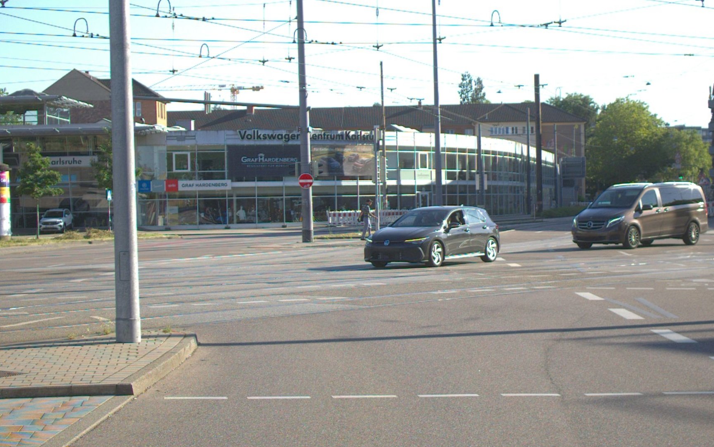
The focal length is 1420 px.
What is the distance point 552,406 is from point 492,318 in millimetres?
8106

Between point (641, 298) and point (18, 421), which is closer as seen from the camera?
point (18, 421)

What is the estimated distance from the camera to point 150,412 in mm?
10773

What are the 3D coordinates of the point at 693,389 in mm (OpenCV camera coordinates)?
(2927, 1437, 12361)

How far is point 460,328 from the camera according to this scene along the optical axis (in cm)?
1808

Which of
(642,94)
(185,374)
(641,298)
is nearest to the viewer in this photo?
(185,374)

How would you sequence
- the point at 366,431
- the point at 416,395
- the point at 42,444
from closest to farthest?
the point at 42,444, the point at 366,431, the point at 416,395

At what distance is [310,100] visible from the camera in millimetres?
56123

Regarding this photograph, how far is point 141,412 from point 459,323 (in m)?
8.48

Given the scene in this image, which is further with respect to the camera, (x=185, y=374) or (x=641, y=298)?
(x=641, y=298)

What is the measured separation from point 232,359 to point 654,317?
7523 millimetres

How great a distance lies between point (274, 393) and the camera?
1205 centimetres

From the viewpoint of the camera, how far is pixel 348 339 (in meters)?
16.7

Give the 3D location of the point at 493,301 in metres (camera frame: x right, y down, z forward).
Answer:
(2.10, 1.20, 21.90)

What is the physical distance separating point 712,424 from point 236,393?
3.97 m

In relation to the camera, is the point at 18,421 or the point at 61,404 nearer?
the point at 18,421

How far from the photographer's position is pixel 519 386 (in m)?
12.5

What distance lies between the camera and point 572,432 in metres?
10.0

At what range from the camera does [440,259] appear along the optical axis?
110ft

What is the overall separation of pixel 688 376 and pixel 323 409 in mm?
4180

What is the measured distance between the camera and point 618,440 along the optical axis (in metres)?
9.66

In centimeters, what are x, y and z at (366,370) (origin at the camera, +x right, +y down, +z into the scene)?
(9, 140, 1364)

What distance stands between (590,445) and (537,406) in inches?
75.9
